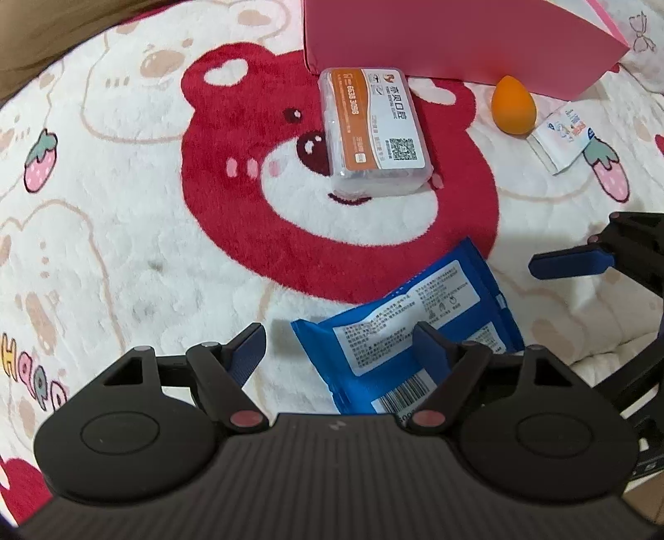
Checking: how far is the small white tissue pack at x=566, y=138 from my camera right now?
Approx. 7.8 in.
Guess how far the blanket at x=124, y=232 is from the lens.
Approx. 7.2 in.
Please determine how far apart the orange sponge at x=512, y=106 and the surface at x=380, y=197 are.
Approx. 5.2 in.
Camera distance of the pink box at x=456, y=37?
Approx. 6.6 in.
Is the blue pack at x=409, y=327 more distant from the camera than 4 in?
Yes.
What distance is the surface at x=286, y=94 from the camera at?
Approx. 8.2 in.
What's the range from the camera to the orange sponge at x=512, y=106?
Approx. 7.4 in.
